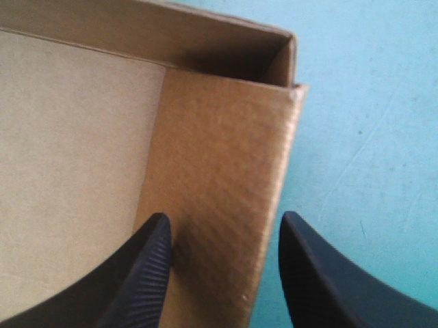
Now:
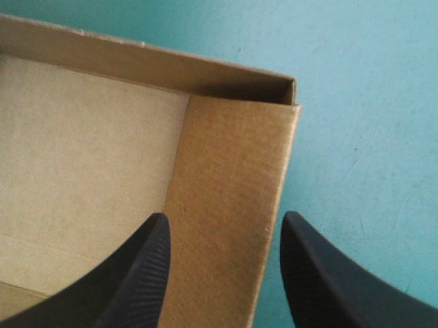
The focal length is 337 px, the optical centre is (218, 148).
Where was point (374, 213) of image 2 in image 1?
[379, 213]
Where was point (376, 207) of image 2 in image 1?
[382, 206]
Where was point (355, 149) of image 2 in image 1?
[359, 132]
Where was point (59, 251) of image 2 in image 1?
out of view
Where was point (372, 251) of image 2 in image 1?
[374, 259]
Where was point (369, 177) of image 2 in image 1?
[375, 168]
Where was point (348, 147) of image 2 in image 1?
[351, 129]
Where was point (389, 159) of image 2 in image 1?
[402, 145]
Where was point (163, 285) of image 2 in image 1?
on the gripper
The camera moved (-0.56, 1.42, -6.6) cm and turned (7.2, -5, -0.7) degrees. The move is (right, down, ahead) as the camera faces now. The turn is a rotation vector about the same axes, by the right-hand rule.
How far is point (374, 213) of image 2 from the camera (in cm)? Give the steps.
In image 1: (379, 213)
Lens distortion: small
With the camera's turn undone = (379, 213) rotated by (-7.2, 5, 0.7) degrees = (422, 265)
Disparity in y = 265 - 213 = 52 px
Pixels from centre = 265 - 148 = 117 px
Depth = (focal length * move down - pixels from centre * move ahead) / disparity = (337 * 1.42 - 117 * (-6.6)) / 52 = (478.54 - (-772.2)) / 52 = 1250.74 / 52 = 24.1 cm
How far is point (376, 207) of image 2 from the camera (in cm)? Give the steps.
In image 1: (382, 206)
Lens distortion: small
With the camera's turn undone = (382, 206) rotated by (-7.2, 5, 0.7) degrees = (425, 257)
Disparity in y = 257 - 207 = 50 px
Pixels from centre = 257 - 148 = 109 px
Depth = (focal length * move down - pixels from centre * move ahead) / disparity = (337 * 1.42 - 109 * (-6.6)) / 50 = (478.54 - (-719.4)) / 50 = 1197.94 / 50 = 24.0 cm
